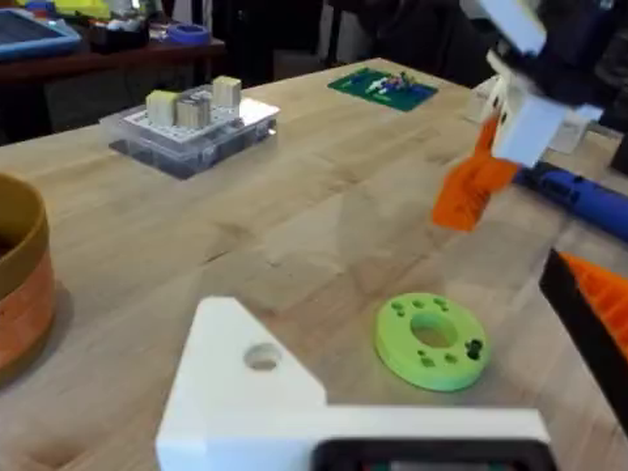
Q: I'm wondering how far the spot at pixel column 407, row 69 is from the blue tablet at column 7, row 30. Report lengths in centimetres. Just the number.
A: 79.4
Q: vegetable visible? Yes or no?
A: no
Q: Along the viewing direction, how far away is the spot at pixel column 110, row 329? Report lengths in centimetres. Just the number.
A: 36.1
